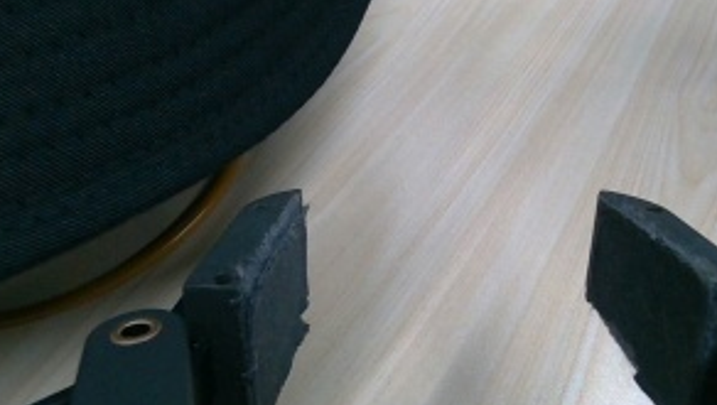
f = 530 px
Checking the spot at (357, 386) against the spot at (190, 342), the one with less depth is the spot at (190, 342).
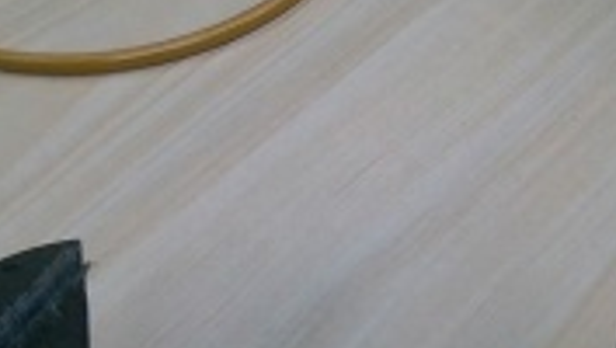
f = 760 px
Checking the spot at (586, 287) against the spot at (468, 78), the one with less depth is the spot at (586, 287).
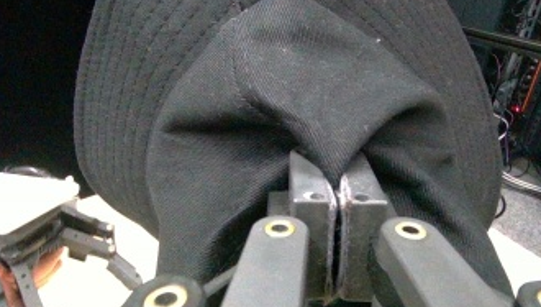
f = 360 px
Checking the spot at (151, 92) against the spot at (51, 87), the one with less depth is the spot at (151, 92).
